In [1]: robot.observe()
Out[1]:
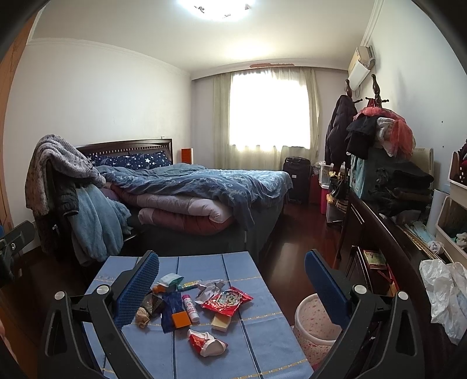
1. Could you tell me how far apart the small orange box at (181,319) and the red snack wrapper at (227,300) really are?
about 13.7 cm
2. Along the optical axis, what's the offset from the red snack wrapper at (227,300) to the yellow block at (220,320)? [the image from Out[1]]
about -6.7 cm
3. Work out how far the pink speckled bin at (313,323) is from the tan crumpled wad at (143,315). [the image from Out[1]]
about 62.6 cm
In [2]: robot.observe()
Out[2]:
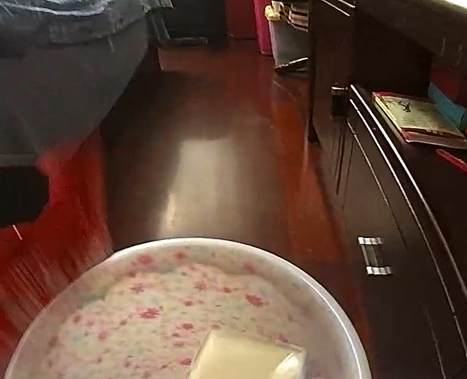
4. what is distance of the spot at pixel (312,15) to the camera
about 101.2 cm
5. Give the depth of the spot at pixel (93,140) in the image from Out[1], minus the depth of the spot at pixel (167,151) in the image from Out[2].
41.4 cm
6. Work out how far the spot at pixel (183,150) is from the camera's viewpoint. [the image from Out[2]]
about 126.0 cm
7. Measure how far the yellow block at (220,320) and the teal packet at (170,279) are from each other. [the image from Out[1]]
about 20.1 cm
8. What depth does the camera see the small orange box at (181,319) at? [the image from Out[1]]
about 31.8 cm
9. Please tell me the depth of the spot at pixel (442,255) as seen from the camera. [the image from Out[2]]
about 34.1 cm
